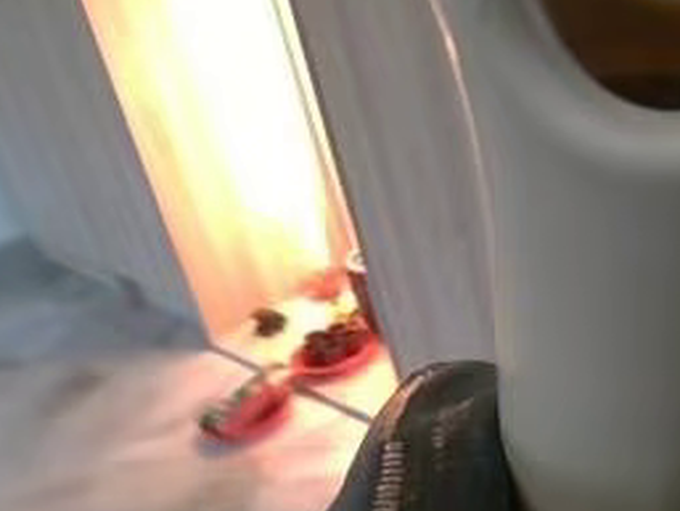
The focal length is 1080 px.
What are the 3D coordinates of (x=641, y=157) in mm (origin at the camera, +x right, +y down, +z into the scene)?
(16, -5, 57)

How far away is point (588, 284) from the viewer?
62mm

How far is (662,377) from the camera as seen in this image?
6.3 cm

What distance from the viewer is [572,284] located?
0.062m

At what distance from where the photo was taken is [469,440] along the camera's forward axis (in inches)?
2.89

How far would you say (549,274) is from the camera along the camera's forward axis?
0.063 meters

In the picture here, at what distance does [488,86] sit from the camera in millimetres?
61

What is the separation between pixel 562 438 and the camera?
69 millimetres

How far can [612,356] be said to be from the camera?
0.063 m

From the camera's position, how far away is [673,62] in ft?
0.232
